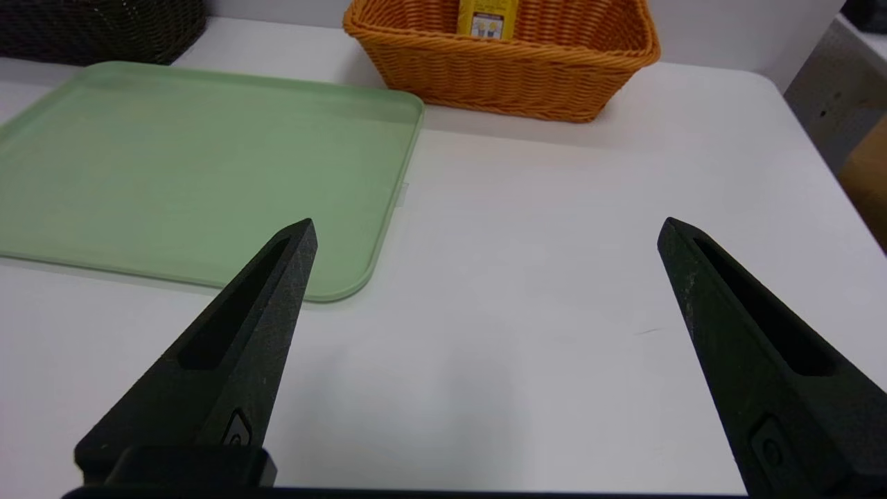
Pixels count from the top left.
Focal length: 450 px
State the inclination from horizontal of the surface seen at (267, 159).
approximately 1°
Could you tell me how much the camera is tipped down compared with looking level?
approximately 49°
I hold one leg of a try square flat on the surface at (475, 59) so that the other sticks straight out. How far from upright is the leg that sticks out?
approximately 55°
